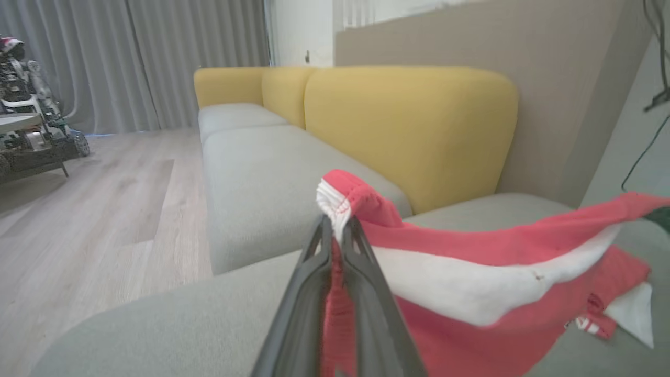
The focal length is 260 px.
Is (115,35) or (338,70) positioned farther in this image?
(115,35)

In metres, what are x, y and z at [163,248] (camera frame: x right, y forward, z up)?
(-0.724, 1.069, -0.210)

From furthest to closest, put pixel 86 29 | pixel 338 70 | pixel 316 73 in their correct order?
pixel 86 29 → pixel 316 73 → pixel 338 70

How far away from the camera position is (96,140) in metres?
2.714

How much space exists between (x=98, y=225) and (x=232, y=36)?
283.8 cm

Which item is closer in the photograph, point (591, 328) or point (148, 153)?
point (591, 328)

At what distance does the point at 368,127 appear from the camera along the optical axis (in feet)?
3.236

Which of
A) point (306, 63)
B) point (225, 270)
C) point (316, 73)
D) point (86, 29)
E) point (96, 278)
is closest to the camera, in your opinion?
point (225, 270)

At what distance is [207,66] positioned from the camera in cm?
311.7

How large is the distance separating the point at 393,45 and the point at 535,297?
1.382 meters

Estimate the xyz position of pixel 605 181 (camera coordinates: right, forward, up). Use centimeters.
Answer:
(91.5, 82.1, 5.9)

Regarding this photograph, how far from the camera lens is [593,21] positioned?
57.7 centimetres

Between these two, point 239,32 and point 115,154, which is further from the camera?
point 239,32

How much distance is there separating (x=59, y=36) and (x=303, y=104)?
9.773 ft

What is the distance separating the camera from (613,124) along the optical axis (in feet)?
2.510

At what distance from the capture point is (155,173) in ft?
6.092

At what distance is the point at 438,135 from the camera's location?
2.311 feet

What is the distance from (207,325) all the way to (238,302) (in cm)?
4.9

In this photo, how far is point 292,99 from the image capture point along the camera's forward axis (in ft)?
5.709

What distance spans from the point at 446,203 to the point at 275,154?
0.658 metres

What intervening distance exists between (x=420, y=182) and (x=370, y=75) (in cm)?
50.6

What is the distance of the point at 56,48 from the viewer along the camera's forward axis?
248.3cm

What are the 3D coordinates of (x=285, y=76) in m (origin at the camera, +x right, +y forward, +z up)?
(-0.356, 1.855, 0.890)
